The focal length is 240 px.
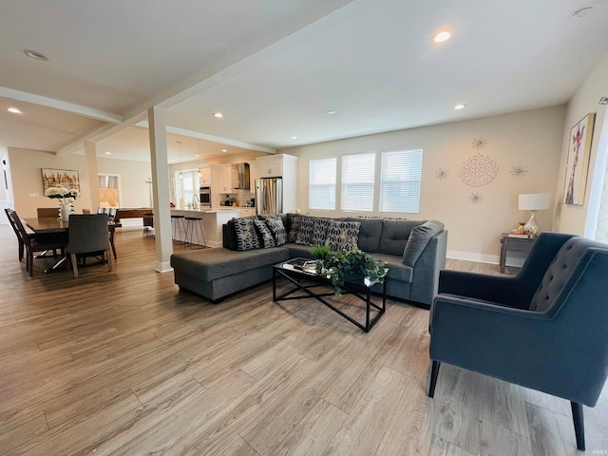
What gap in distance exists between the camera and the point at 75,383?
158 centimetres

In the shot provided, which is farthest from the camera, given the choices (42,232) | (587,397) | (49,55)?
(42,232)

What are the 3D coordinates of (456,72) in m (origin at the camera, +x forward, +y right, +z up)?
(2.87, 1.80, 1.84)

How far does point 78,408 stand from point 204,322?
1021 millimetres

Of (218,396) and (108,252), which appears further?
(108,252)

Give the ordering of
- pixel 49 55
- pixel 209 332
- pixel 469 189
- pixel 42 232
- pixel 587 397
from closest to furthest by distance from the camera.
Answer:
pixel 587 397, pixel 209 332, pixel 49 55, pixel 42 232, pixel 469 189

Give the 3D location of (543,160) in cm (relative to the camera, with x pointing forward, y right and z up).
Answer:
(403, 398, 113)

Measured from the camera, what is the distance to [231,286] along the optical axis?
2.87m

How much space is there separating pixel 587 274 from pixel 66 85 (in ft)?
18.0

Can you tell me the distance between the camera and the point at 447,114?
430cm

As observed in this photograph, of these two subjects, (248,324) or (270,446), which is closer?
(270,446)

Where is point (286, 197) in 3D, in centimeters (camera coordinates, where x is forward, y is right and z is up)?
(693, -50, 88)

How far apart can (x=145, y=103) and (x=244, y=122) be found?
65.3 inches

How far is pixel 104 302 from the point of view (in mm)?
2773

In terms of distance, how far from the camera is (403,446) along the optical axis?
3.91ft

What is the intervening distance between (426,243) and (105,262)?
5.27 meters

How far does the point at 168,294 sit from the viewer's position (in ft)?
9.88

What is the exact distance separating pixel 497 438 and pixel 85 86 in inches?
213

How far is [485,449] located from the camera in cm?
117

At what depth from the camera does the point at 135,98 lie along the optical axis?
3754 millimetres

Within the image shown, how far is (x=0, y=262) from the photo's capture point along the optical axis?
4270 millimetres

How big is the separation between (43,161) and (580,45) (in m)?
12.7

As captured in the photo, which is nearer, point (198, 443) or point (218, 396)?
point (198, 443)
